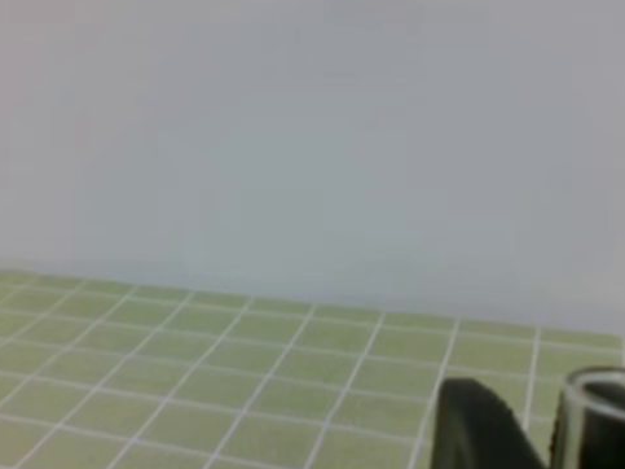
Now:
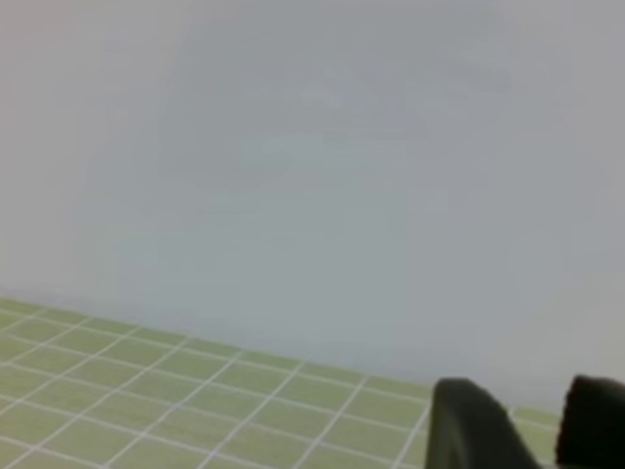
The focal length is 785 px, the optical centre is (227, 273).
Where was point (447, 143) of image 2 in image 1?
[372, 63]
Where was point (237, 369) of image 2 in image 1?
[188, 313]
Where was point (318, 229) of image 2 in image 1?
[255, 164]
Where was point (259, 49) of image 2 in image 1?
out of view
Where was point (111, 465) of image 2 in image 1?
[67, 423]
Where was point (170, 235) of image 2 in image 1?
[107, 184]
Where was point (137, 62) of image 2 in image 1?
[51, 8]
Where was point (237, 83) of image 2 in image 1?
[155, 20]
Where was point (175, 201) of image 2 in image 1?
[108, 149]
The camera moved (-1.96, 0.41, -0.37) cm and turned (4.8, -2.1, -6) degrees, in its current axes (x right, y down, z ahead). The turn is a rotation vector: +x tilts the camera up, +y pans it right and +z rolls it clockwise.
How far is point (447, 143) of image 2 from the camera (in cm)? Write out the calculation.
Match in image 1: (372, 63)
Lens distortion: small
Without the rotation = (372, 63) rotated by (-4.8, 2.1, 6) degrees = (417, 148)
Shift in x = 417 - 447 = -30 px
Pixels from centre = 417 - 227 = 190 px
Depth = (focal length * move right - pixels from centre * move ahead) / shift = (785 * (-1.96) - 190 * (-0.37)) / (-30) = (-1538.6 - (-70.3)) / (-30) = -1468.3 / (-30) = 48.9 cm
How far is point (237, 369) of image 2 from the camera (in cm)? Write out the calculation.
Match in image 1: (188, 313)
Lens distortion: small
Without the rotation = (188, 313) rotated by (-4.8, 2.1, 6) degrees = (209, 376)
Shift in x = 209 - 237 = -28 px
Pixels from centre = 209 - 227 = -18 px
Depth = (focal length * move right - pixels from centre * move ahead) / shift = (785 * (-1.96) - (-18) * (-0.37)) / (-28) = (-1538.6 - 6.66) / (-28) = -1545.26 / (-28) = 55.2 cm
